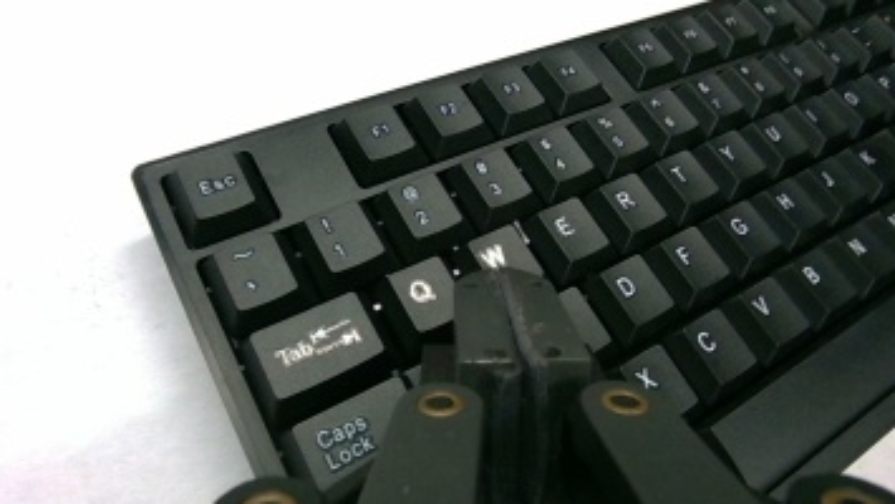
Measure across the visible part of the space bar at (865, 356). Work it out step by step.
Physical size ≈ 1.6 cm
Endpoints: (846, 330), (889, 389)
Size in the image = √((889 − 846)² + (389 − 330)²) = 73 px
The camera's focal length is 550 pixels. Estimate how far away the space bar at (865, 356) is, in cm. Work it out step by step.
Distance from the camera = focal length × physical size ÷ size in the image = 550 × 1.6 ÷ 73 = 12.1 cm
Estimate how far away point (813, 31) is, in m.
0.185
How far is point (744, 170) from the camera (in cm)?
14.4
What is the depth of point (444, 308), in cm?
11.0
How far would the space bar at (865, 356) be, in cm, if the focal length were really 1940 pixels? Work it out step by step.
Distance from the camera = focal length × physical size ÷ size in the image = 1940 × 1.6 ÷ 73 = 42.5 cm
